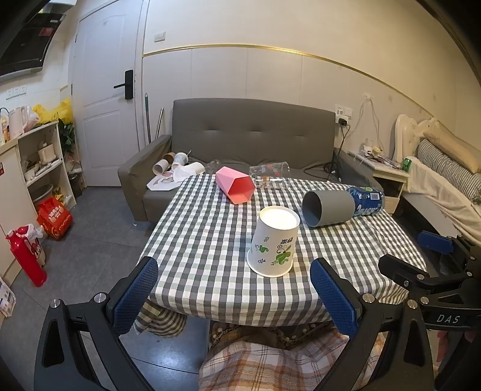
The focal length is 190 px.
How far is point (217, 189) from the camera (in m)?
0.469
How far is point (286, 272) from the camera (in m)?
0.252
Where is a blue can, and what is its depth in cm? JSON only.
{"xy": [369, 201], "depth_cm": 35.2}
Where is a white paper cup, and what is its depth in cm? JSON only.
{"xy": [271, 254], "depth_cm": 23.0}
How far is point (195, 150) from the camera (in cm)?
122.2
